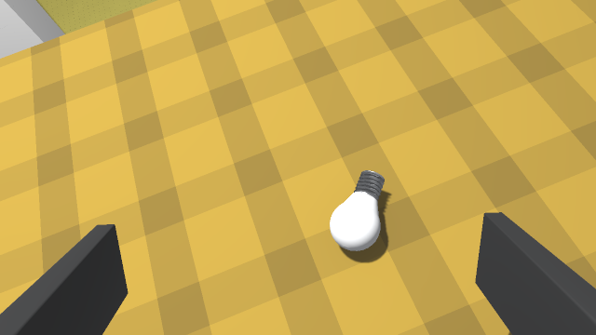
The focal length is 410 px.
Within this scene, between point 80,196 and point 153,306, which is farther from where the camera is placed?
point 80,196

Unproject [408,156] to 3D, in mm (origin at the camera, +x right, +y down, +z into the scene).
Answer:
(56, -5, 209)

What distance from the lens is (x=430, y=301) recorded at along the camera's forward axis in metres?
0.177

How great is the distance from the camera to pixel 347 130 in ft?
0.726

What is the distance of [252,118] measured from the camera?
0.233 metres

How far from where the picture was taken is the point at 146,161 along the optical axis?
9.06 inches

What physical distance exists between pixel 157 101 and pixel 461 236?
185mm

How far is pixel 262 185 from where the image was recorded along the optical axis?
213mm

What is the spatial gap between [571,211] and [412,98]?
0.304ft

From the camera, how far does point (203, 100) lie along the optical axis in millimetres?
245

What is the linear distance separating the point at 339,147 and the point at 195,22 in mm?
138

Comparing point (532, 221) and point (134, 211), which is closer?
point (532, 221)

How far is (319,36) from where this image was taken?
0.836 feet

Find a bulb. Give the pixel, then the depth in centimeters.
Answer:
[358,214], 17.5 centimeters

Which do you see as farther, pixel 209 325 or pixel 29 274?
pixel 29 274

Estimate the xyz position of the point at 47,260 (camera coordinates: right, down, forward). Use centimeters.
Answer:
(-12.8, 4.7, 21.1)

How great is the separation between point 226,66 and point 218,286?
0.437 feet

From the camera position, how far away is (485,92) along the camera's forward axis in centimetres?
22.0
